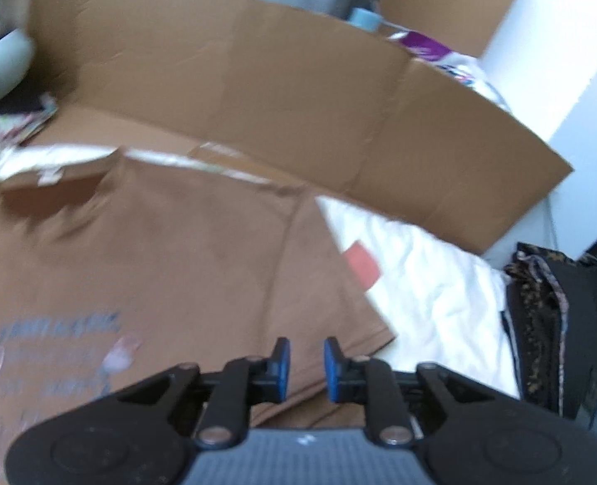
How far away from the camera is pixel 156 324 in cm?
21.2

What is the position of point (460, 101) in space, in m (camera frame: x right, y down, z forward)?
(0.169, -0.154, 0.268)

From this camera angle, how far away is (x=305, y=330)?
0.802 ft

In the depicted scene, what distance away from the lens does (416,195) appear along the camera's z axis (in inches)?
15.37

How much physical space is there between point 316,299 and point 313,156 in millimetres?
213

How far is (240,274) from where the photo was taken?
265mm

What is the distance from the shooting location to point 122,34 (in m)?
0.330

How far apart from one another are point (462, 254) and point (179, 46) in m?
0.483

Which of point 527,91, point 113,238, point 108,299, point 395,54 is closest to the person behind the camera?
point 108,299

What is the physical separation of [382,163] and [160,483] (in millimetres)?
388

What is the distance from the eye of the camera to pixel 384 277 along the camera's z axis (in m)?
0.320

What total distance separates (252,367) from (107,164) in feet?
1.022

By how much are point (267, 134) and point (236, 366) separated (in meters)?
0.359

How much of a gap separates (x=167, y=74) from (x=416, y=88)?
0.337 m

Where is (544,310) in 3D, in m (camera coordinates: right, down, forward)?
(0.281, 0.072, 0.261)

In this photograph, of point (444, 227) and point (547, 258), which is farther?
point (444, 227)

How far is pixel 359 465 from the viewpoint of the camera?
46 mm

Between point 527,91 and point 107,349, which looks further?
point 527,91

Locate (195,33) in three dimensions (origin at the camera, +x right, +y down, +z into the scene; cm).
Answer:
(-13.7, -28.1, 32.1)

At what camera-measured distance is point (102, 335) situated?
190mm

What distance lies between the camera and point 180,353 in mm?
203

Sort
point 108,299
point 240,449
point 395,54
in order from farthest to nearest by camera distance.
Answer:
1. point 395,54
2. point 108,299
3. point 240,449
